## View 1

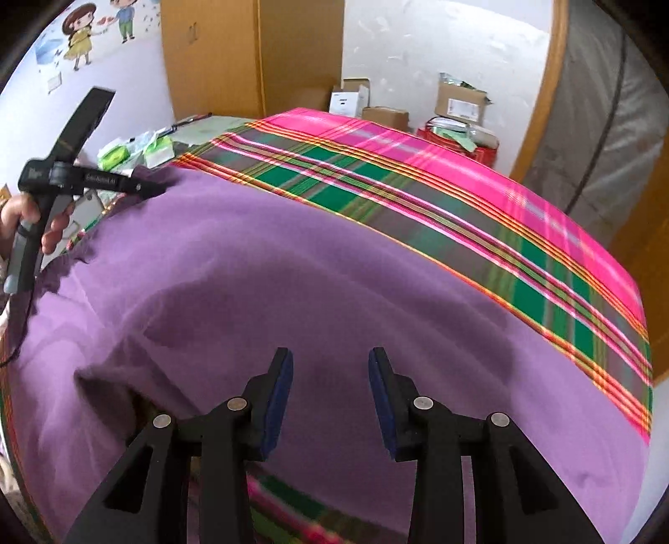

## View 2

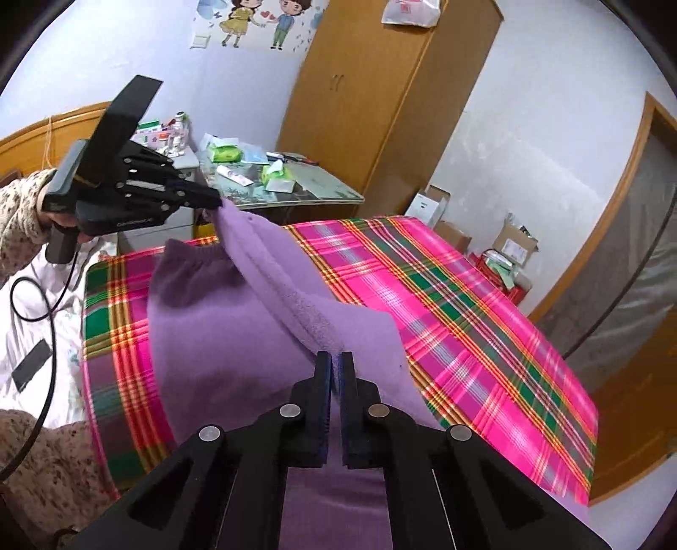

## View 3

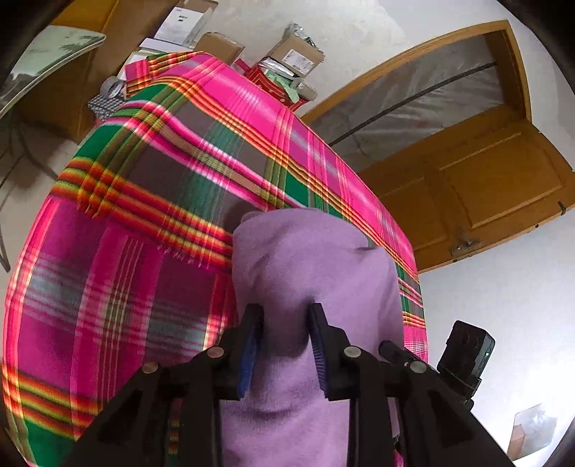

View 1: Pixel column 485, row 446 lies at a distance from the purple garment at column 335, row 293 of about 12.0 cm.
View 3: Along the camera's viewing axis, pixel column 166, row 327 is 11.3 cm out.
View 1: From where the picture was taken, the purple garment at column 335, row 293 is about 15.9 cm away.
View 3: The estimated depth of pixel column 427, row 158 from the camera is 117.2 cm.
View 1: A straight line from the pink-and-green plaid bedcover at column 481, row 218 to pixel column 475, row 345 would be 16.0 cm long.
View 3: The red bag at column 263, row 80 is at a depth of 64.5 cm.
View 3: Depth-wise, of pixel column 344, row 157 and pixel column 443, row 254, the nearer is pixel column 443, row 254.
